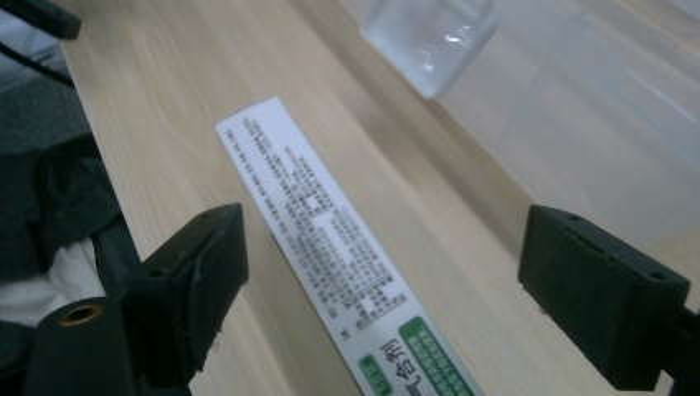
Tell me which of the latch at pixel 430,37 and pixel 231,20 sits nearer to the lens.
latch at pixel 430,37
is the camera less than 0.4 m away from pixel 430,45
yes
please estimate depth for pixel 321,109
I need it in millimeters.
250
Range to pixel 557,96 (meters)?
0.247
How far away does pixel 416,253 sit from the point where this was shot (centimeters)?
20.3
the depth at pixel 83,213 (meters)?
0.314
